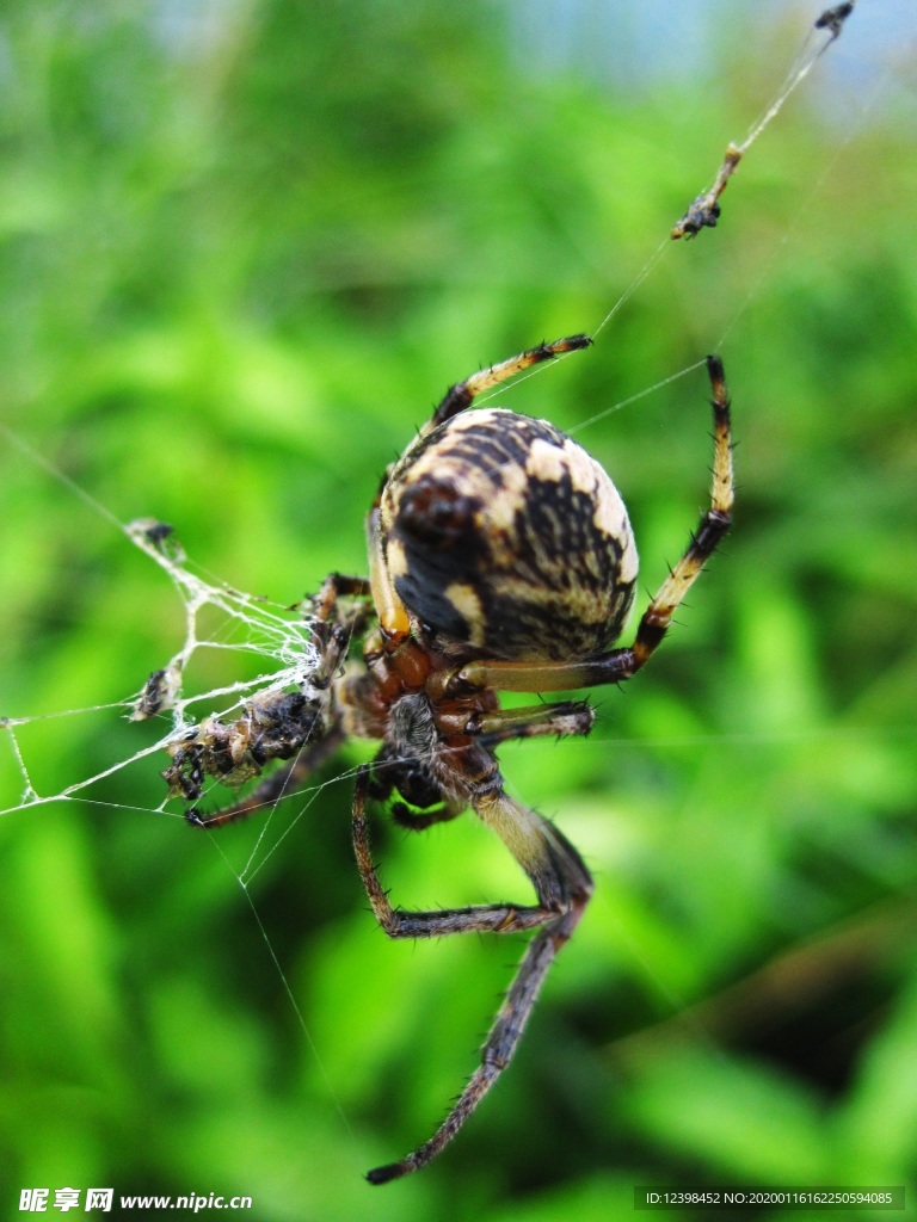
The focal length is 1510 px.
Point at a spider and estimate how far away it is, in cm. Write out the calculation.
Pixel: (445, 659)
Opposite edges: (371, 1178), (567, 341)
Span in the image = sqrt((567 - 371)^2 + (1178 - 341)^2) = 860 px
Real span: about 3.3 cm
Distance = focal length * real span / span in the image = 1510 * 3.3 / 860 = 5.8 cm
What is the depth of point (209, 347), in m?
0.081
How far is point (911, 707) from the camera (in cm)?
8.3
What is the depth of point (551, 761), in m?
0.080
